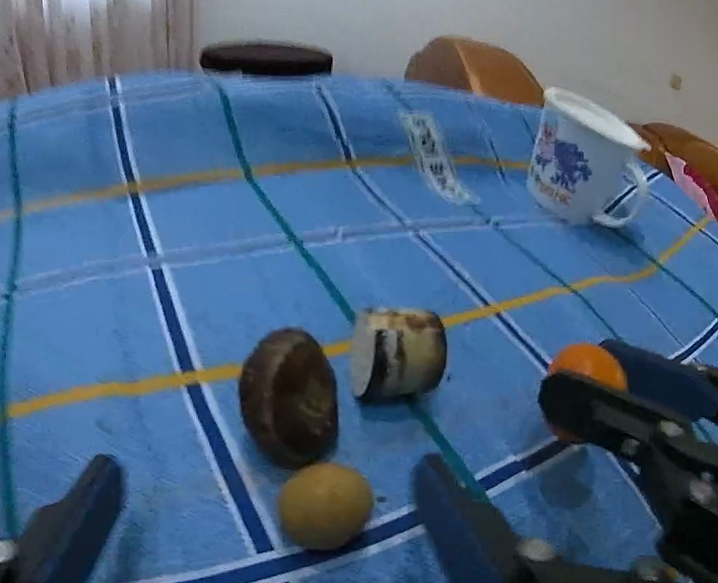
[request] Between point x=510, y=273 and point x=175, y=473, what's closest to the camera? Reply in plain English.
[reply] Closer: point x=175, y=473
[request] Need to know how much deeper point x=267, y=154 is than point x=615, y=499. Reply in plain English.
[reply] By about 146mm.
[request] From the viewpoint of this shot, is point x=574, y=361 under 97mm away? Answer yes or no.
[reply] no
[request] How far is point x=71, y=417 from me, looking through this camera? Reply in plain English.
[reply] About 130mm.
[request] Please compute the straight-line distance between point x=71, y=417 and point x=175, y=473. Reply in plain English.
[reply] My estimate is 47mm.
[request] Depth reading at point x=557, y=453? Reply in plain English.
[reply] Point x=557, y=453 sits about 165mm away.
